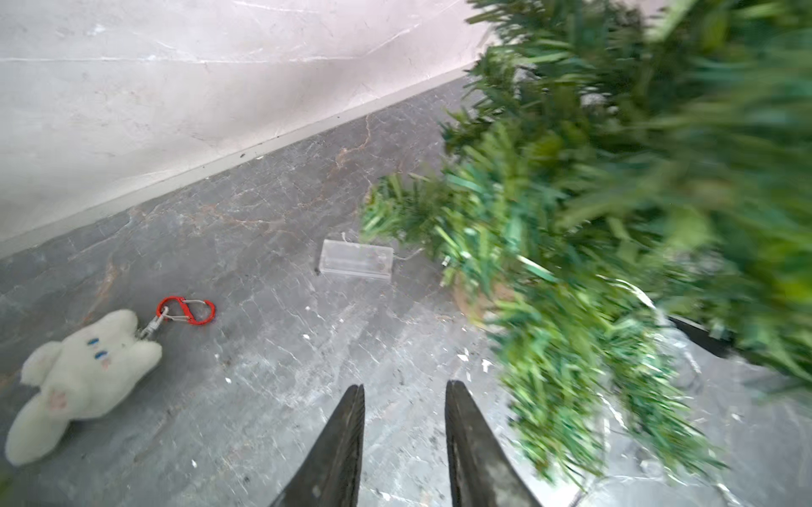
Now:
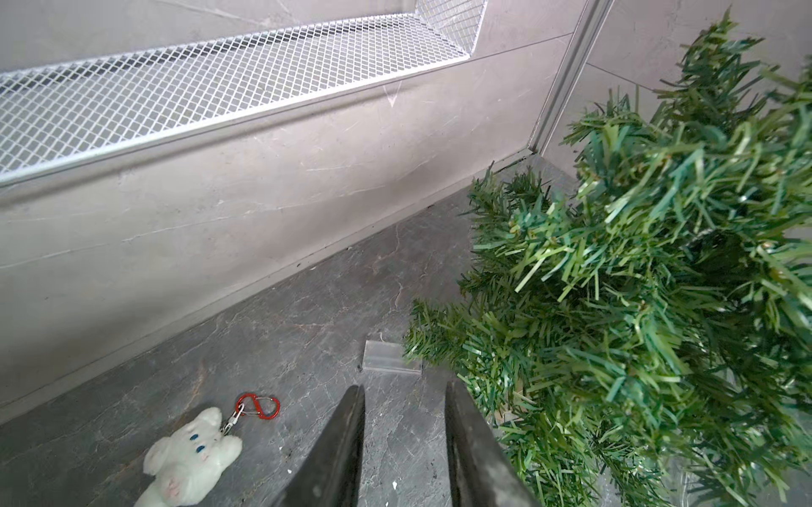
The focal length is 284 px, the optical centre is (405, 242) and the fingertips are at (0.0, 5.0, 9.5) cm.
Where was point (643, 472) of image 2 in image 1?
[648, 370]
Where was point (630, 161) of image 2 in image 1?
out of view
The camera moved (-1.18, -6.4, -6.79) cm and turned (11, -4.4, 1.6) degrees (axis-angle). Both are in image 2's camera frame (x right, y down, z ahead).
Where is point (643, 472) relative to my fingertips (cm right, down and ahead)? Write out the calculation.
In image 1: (648, 370)
Lens distortion: small
Corrected for the turn = (648, 370) rotated by (-11, 4.4, -1.6) degrees = (727, 448)
Disparity in x = 727 − 643 = 84 px
Pixels from centre = 727 − 405 = 322 px
Depth = (focal length × move right − pixels from centre × move ahead) / disparity = (284 × (-1.18) − 322 × (-6.79)) / 84 = (-335.12 − (-2186.38)) / 84 = 1851.26 / 84 = 22.0 cm
Right of the camera ≈ 18.5 cm
Down from the camera ≈ 16.8 cm
From the fingertips = (right, down, depth) − fingertips = (18.5, 16.8, 22.0) − (0.0, 5.0, 9.5) = (18.5, 11.8, 12.5) cm
Between the fingers? no
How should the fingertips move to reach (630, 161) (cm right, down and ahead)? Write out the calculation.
In image 1: out of view, so can't triangulate
Depth by eye ≈ 11.8 cm
Right of the camera ≈ 9.4 cm
Down from the camera ≈ -3.2 cm
From the fingertips = (right, down, depth) − fingertips = (9.4, -3.2, 11.8) − (0.0, 5.0, 9.5) = (9.4, -8.2, 2.3) cm
Between the fingers? no
